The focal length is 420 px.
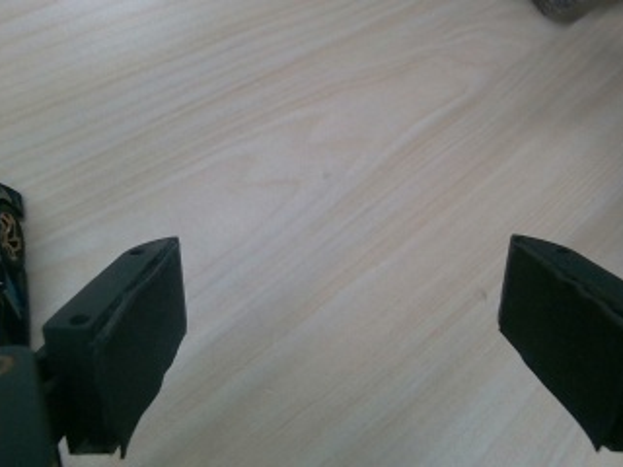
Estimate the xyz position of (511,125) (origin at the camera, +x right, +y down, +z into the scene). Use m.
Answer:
(0.106, -0.058, 0.227)

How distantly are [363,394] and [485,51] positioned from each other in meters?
0.201

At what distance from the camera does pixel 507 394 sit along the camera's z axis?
0.174 meters

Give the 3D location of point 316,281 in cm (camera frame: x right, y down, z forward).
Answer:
(0.2, 1.9, 17.1)

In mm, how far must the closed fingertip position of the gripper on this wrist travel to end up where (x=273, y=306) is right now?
58

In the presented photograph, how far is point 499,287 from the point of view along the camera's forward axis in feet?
0.626

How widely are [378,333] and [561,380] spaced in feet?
0.329

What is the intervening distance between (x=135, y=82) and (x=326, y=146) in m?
0.089

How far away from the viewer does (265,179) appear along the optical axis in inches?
7.15

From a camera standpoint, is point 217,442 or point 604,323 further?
point 217,442

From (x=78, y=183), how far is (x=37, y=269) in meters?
0.036

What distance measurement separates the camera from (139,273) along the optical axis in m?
0.077

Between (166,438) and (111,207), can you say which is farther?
(111,207)

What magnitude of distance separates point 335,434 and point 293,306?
49 millimetres

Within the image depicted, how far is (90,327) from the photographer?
0.062 m

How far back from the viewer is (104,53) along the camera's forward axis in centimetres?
18.4

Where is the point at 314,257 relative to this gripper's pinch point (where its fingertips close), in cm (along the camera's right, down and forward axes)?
(-0.6, 0.2, 6.1)

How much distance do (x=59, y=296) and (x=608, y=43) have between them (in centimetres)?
33.8

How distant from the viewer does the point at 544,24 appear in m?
0.264

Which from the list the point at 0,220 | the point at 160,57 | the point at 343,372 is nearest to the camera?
the point at 0,220

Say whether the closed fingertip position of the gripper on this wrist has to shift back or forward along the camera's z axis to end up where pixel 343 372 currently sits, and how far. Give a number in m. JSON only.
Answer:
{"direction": "forward", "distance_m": 0.048}

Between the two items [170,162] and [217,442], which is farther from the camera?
[170,162]

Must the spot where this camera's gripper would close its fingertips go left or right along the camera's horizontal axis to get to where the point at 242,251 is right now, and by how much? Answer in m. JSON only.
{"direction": "left", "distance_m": 0.035}

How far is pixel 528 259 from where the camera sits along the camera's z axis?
0.256 ft

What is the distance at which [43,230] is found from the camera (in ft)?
0.502

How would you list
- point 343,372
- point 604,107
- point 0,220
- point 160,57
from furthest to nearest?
point 604,107
point 160,57
point 343,372
point 0,220

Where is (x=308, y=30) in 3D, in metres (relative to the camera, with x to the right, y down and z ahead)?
(-0.002, -0.105, 0.217)
